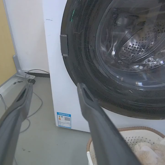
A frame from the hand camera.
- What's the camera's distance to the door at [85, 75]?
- Roughly 37.8 centimetres
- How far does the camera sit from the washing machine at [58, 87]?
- Roughly 44.1 centimetres
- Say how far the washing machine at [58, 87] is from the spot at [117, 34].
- Roughly 27.1 centimetres
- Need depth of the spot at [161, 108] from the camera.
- Roughly 41.2 centimetres
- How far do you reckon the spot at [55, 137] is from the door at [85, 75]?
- Roughly 39.5 centimetres
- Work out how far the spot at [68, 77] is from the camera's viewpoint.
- Roughly 41.1 centimetres
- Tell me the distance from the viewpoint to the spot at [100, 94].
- Roughly 41.3 centimetres
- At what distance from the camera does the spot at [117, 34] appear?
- Roughly 36.9 centimetres
